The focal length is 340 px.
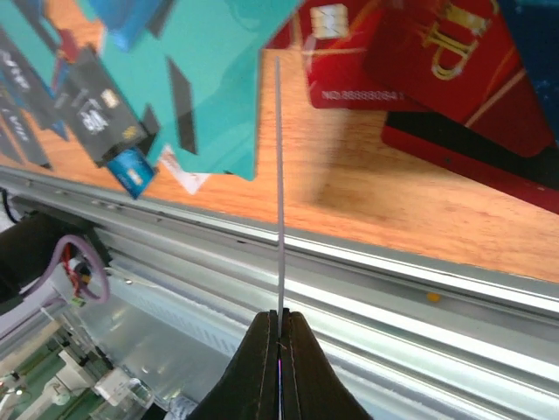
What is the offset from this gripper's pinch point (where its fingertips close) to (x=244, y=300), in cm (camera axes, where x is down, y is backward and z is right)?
(3.1, -14.3, -2.3)

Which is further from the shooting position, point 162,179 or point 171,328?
point 171,328

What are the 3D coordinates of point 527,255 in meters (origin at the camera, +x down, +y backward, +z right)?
(0.016, -0.109, 0.080)

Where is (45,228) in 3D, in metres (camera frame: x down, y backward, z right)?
(0.023, -0.373, -0.253)

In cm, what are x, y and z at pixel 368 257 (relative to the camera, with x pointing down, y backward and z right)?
(2.5, -17.2, 4.6)

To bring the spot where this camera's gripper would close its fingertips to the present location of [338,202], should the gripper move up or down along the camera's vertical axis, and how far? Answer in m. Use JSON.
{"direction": "up", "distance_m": 0.036}

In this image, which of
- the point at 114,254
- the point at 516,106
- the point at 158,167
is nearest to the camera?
the point at 516,106

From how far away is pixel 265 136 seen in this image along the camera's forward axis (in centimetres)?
14.4

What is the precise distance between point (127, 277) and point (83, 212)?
77 millimetres

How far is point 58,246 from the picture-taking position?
359mm

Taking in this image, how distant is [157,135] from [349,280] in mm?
128

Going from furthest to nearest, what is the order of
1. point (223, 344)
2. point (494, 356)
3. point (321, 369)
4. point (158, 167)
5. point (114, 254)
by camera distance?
1. point (114, 254)
2. point (223, 344)
3. point (158, 167)
4. point (494, 356)
5. point (321, 369)

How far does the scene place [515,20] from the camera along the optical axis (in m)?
0.078

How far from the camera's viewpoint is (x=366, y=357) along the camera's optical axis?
18.7cm

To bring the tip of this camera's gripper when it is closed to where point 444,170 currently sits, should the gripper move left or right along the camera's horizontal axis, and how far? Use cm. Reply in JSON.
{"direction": "right", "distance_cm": 5.2}

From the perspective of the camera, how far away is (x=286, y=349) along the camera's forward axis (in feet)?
0.237

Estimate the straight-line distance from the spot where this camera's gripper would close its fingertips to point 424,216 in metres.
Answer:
0.066

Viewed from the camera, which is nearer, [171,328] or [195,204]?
[195,204]

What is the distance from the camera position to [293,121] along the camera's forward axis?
13.1 centimetres

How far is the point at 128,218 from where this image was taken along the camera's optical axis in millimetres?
289

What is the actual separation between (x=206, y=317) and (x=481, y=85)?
0.854 ft

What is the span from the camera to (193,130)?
166 mm

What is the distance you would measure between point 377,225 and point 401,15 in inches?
2.93

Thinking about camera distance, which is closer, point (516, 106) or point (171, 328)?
point (516, 106)

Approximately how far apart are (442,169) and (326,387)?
8.0cm

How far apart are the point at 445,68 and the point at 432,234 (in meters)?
0.059

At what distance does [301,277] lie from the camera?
18.9 centimetres
